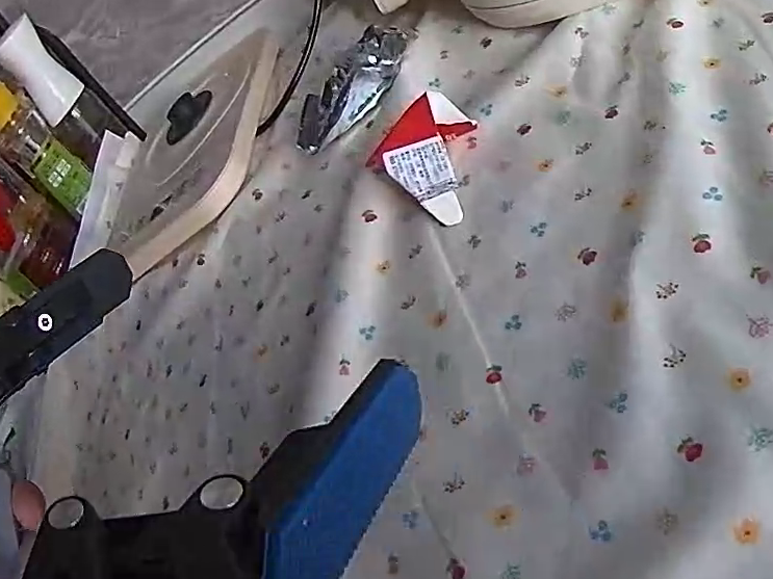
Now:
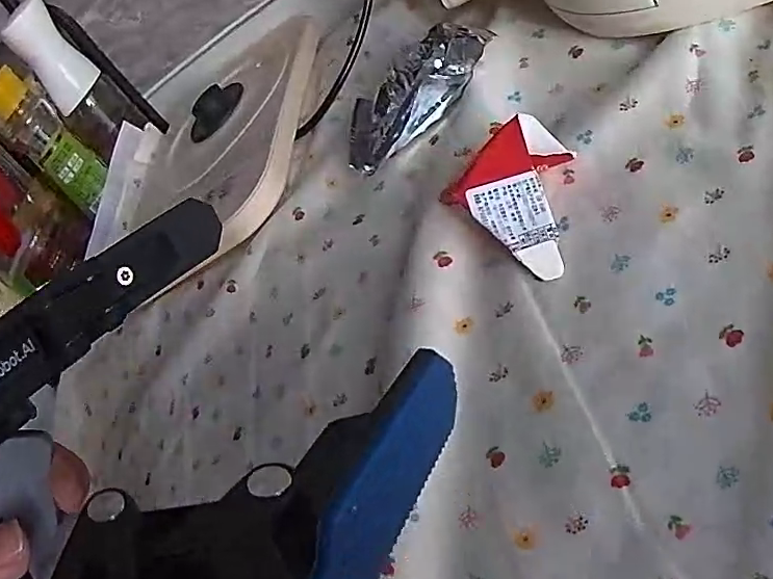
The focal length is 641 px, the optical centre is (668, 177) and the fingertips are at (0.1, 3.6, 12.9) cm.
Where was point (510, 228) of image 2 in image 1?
[419, 183]
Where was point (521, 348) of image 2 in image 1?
[426, 280]
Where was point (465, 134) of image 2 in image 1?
[392, 115]
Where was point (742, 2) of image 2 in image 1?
out of view
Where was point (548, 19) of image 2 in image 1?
[465, 16]
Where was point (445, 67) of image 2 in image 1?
[378, 61]
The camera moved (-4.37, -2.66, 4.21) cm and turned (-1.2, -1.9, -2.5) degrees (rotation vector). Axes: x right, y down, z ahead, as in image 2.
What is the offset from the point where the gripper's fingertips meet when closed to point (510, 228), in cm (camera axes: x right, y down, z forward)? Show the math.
Match in image 1: (419, 183)
Lens distortion: small
With the camera's turn undone = (419, 183) rotated by (1.2, 1.9, 2.5) degrees = (443, 159)
Shift in y = 159 − 228 = -69 px
Pixels from centre = 159 − 177 = -18 px
Depth = (focal length × move down − pixels from centre × move ahead) / shift = (641 × (-2.66) − (-18) × 4.21) / (-69) = (-1705.06 − (-75.78)) / (-69) = -1629.28 / (-69) = 23.6 cm
Right of the camera ≈ -6.0 cm
Down from the camera ≈ 1.9 cm
Offset = (right, down, depth) − fingertips = (-6.0, 1.9, 23.6) − (0.1, 3.6, 12.9) = (-6.1, -1.7, 10.7) cm
Between the fingers? no
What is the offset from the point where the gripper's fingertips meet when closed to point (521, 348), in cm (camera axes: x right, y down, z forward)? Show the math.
Match in image 1: (426, 280)
Lens distortion: large, but it mostly cancels out here
With the camera's turn undone = (426, 280) rotated by (1.2, 1.9, 2.5) degrees = (447, 255)
Shift in y = 255 − 348 = -93 px
Pixels from centre = 255 − 177 = 78 px
Depth = (focal length × move down − pixels from centre × move ahead) / shift = (641 × (-2.66) − 78 × 4.21) / (-93) = (-1705.06 − 328.38) / (-93) = -2033.44 / (-93) = 21.9 cm
Right of the camera ≈ -5.3 cm
Down from the camera ≈ 6.1 cm
Offset = (right, down, depth) − fingertips = (-5.3, 6.1, 21.9) − (0.1, 3.6, 12.9) = (-5.4, 2.5, 9.0) cm
Between the fingers? no
